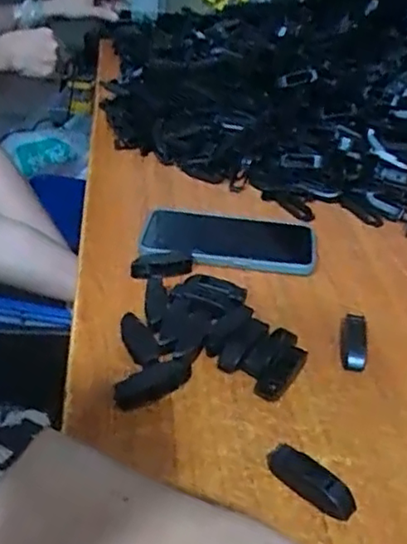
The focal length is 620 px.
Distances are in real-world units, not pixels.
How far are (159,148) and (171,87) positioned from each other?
4.48 inches

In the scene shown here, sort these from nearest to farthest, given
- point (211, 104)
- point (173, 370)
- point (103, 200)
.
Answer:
point (173, 370), point (103, 200), point (211, 104)

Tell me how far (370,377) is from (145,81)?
0.518m

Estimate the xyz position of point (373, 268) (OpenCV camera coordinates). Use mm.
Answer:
(162, -4, 586)

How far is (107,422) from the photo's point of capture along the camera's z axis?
42.9 centimetres

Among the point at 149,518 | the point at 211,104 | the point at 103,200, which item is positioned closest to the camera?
the point at 149,518

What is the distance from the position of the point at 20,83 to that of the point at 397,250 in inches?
72.44

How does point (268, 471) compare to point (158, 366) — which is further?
point (158, 366)

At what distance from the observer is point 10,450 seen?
1.075ft

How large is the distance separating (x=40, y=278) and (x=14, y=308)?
21.1cm

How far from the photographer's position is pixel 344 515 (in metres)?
0.367

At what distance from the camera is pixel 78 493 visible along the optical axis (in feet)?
1.016

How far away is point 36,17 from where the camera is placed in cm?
108.8

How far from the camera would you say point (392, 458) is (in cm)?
41.3

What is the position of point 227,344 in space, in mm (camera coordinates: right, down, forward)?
(18, 54, 471)

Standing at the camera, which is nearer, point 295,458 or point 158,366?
point 295,458

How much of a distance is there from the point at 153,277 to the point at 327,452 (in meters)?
0.213

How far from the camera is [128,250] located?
0.581 metres

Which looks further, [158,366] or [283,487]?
[158,366]

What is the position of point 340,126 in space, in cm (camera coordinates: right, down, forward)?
(15.8, -16.8, 70.6)

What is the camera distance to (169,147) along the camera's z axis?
0.726 metres

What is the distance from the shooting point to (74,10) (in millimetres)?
1074

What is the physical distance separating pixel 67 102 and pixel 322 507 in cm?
183.8
